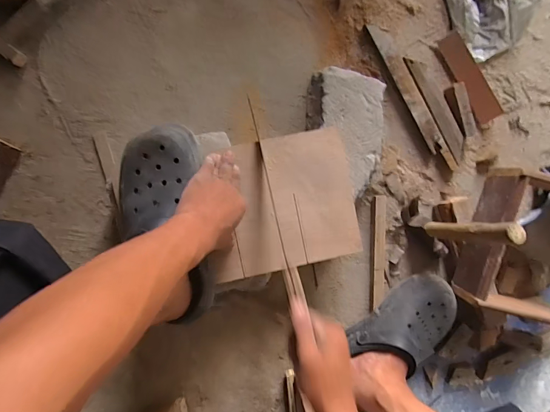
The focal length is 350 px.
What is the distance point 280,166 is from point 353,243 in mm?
165

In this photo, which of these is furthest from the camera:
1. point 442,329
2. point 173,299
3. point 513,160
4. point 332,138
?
point 513,160

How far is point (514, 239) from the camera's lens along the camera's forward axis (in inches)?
17.19

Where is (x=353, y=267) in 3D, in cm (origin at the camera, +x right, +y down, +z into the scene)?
(14.6, 11.3, 63.8)

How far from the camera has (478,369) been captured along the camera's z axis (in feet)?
2.15

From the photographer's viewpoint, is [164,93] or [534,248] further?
[534,248]

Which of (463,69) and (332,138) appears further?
(463,69)

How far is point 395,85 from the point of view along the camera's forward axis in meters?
0.61

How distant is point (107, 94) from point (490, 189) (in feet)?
2.17

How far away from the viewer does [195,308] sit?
0.47 m

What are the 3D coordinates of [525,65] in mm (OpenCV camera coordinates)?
(475, -266, 653)

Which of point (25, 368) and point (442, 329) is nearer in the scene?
point (25, 368)

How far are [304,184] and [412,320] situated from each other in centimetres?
28.7

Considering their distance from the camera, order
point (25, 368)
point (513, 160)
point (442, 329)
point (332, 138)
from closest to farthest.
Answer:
1. point (25, 368)
2. point (332, 138)
3. point (442, 329)
4. point (513, 160)

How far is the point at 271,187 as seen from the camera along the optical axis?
533 millimetres

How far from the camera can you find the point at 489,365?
2.151 ft

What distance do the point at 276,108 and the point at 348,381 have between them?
449 mm

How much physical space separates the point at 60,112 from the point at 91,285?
1.574 ft

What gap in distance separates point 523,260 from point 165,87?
0.73m

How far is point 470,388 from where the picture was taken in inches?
26.11

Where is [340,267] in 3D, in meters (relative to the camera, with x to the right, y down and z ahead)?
(0.121, 0.113, 0.635)

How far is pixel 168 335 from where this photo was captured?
60.7 cm

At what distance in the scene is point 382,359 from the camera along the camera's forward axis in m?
0.55
